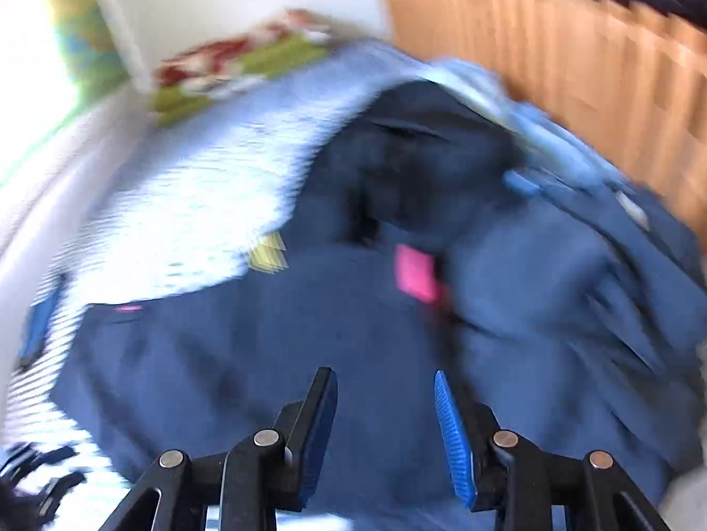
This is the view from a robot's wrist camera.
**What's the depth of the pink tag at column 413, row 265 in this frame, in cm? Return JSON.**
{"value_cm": 28.0}

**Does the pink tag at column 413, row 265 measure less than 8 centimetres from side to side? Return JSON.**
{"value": true}

